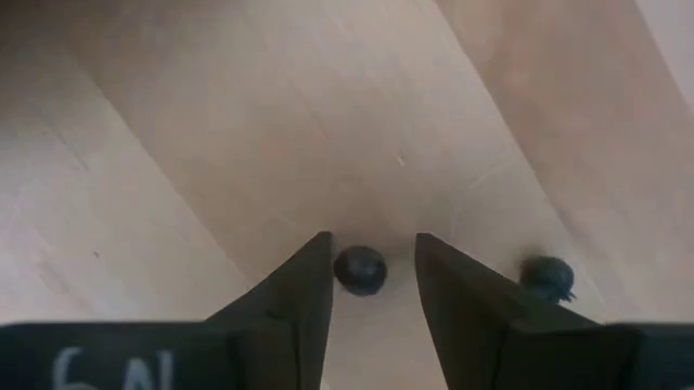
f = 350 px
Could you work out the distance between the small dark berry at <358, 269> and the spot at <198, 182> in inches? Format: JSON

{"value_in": 2.2}

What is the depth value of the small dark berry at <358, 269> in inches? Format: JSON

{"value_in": 4.2}

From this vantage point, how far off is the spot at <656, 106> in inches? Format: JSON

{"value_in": 4.1}

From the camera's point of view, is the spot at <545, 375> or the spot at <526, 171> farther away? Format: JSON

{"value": "spot at <526, 171>"}

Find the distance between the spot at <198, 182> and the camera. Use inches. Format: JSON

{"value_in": 4.2}

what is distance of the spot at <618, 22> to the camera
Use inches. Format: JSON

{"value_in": 4.0}

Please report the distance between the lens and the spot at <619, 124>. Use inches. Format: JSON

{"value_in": 4.2}

